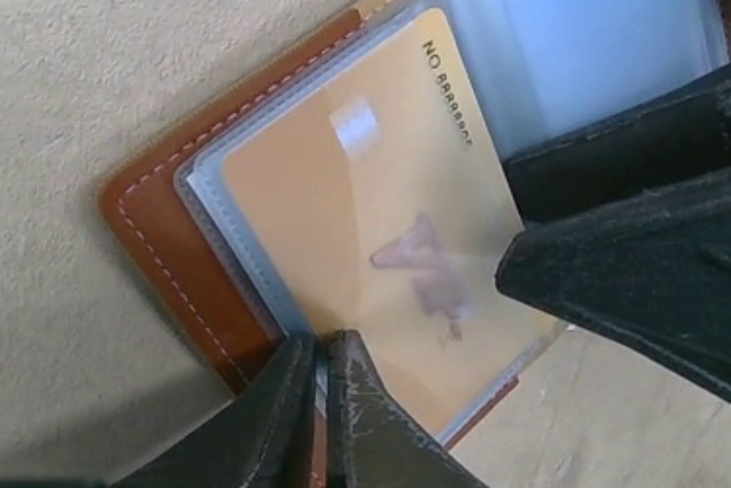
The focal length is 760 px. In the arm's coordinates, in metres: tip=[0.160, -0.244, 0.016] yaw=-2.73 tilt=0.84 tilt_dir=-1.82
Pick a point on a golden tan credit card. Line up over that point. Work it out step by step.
Golden tan credit card: pixel (363, 223)
Going straight down, the gripper lands at: (300, 335)
Error right in the image ~ 0.009 m
Error up in the image ~ 0.024 m
Image right, in the arm's axes = (cos(yaw), sin(yaw)) = (cos(-2.73), sin(-2.73)) = (-0.916, -0.400)
Image up, in the arm's axes = (-sin(yaw), cos(yaw)) = (0.400, -0.916)
Move = error right * image right + error up * image up = 0.009 * (-0.916, -0.400) + 0.024 * (0.400, -0.916) = (0.001, -0.026) m
New position = tip + move = (0.160, -0.244) + (0.001, -0.026) = (0.161, -0.270) m
Length of the move = sqrt(0.001**2 + (-0.026)**2) = 0.026 m
Lined up before moving (within 0.02 m)? 0.026 >= 0.02, so no
